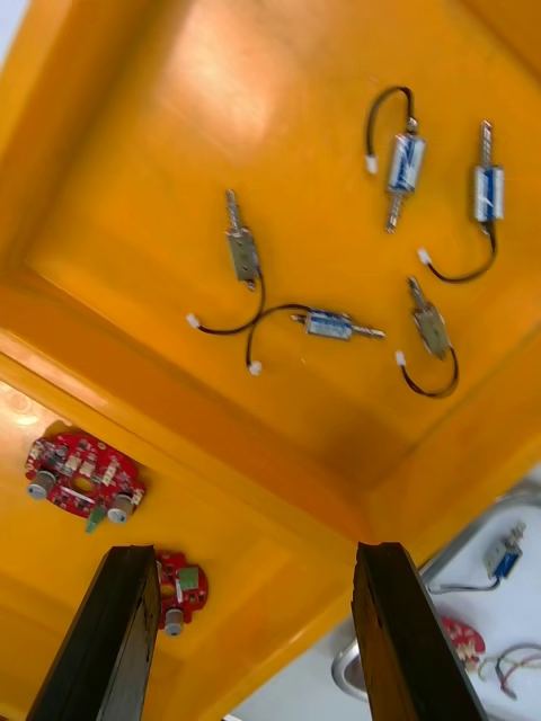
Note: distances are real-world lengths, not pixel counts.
What is the distance between the point at (180, 563) and the point at (33, 664), measured point to point? Tell me briefly.
Close to 174mm.
What's the depth to the point at (173, 579)? Tell me briefly.
I'd say 378mm.
Looking at this photo, what's the depth of the point at (123, 224)? Tell me briefly.
277mm, roughly.
How far is it from the point at (125, 143) over to the point at (32, 468)? Tell me briefly.
245mm or so.
Is it the point at (32, 468) or the point at (175, 46) that's farther from the camera? Tell me briefly.
The point at (32, 468) is deeper.
quick q: the point at (33, 664) under 200mm from the cam? True or false?
false
Which one is deeper in the image, the point at (180, 563) or the point at (125, 143)? Tell me briefly.
I'd go with the point at (180, 563).
